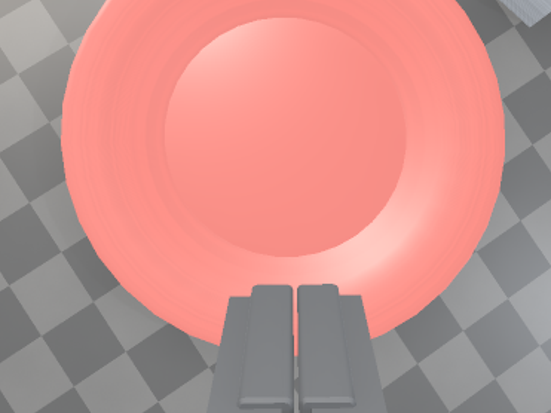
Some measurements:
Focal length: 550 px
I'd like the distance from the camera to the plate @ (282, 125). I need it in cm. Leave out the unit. 33.4
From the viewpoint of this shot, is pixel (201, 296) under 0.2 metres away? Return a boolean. false
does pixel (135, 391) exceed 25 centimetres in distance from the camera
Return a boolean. true
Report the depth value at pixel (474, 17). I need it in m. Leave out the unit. 0.348
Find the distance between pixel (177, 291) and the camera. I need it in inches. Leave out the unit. 12.3
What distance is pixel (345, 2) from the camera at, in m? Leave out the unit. 0.335
